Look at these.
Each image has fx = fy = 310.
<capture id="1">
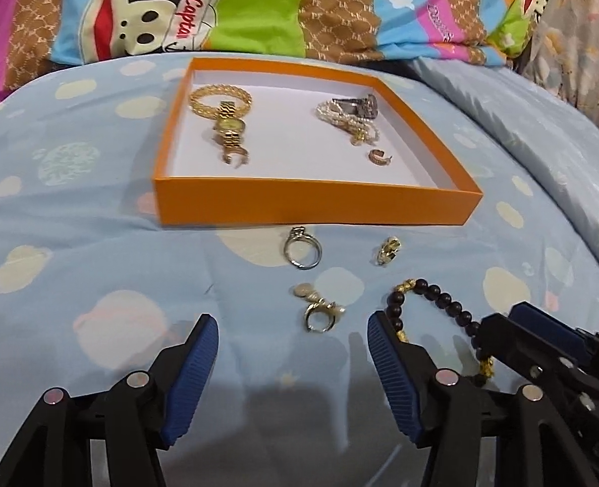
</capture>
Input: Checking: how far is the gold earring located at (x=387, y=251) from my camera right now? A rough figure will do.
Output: 176 millimeters
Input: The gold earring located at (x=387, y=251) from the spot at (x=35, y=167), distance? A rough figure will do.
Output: 256 millimeters
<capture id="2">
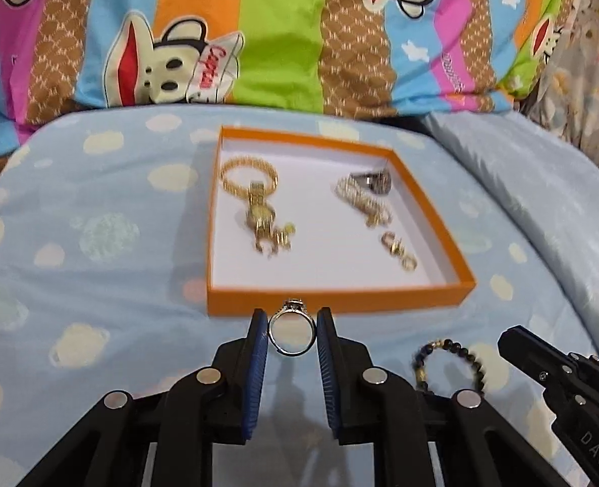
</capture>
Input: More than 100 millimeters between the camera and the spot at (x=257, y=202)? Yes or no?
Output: yes
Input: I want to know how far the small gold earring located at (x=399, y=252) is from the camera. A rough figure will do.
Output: 274 millimeters
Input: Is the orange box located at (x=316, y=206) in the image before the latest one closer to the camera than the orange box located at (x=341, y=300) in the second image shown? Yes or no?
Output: yes
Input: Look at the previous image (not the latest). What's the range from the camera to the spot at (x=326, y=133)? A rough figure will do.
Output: 256 millimeters
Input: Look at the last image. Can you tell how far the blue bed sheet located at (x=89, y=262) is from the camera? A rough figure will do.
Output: 194 millimeters
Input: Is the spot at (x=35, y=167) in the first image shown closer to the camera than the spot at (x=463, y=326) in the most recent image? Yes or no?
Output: yes
